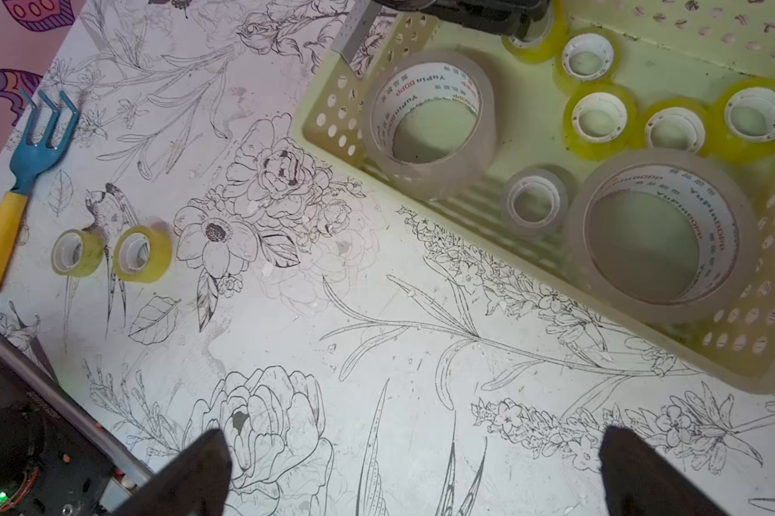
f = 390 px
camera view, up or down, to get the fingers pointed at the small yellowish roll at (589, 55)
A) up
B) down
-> A
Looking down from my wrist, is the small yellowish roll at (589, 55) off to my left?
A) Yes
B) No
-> B
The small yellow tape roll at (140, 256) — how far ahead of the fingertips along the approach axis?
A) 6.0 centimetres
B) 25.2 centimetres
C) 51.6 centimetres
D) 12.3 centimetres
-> B
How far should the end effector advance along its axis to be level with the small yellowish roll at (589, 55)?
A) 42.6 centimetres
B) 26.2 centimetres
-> B
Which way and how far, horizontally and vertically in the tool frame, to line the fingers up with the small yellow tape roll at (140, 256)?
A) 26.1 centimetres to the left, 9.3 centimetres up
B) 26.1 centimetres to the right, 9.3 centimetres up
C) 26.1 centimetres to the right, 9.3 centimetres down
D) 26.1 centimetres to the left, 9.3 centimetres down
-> D
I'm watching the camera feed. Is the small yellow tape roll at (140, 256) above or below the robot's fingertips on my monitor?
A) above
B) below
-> A
